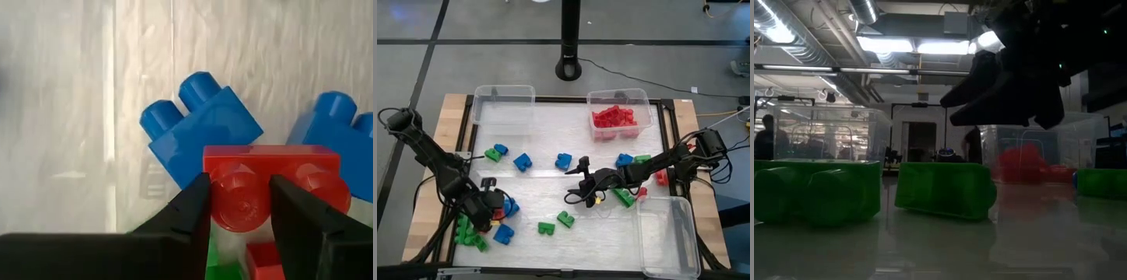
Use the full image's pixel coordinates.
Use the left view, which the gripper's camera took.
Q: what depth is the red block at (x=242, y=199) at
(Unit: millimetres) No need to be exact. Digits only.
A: 90
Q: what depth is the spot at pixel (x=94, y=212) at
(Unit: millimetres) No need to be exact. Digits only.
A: 191
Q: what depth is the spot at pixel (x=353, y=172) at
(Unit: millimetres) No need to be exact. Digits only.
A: 150
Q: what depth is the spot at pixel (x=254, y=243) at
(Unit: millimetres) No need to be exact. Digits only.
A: 184
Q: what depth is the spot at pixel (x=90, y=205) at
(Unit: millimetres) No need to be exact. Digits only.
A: 192
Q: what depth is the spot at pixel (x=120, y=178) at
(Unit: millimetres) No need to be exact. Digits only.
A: 191
